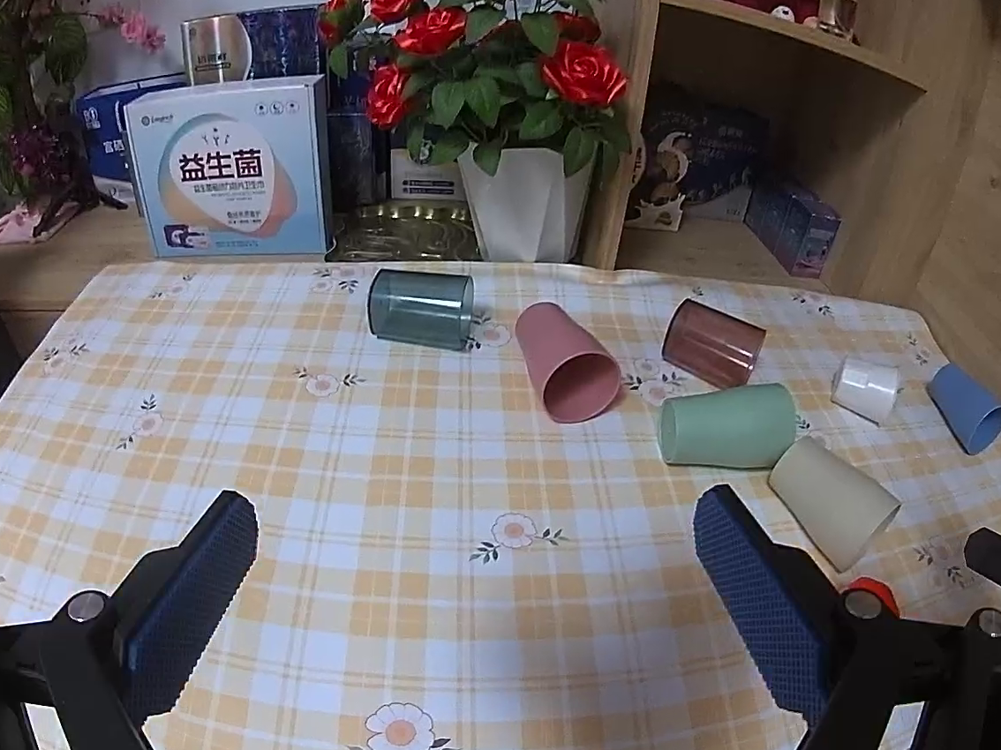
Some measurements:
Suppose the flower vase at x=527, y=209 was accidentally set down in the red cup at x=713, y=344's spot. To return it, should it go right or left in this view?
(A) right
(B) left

(B) left

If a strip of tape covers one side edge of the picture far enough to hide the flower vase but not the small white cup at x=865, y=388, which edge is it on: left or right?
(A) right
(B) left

(B) left

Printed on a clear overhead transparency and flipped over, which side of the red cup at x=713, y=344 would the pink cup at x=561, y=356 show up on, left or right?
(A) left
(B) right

(B) right

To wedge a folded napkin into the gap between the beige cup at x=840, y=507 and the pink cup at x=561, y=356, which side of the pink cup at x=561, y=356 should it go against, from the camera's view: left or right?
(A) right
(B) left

(A) right

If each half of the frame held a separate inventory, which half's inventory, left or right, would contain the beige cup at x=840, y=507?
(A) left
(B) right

(B) right

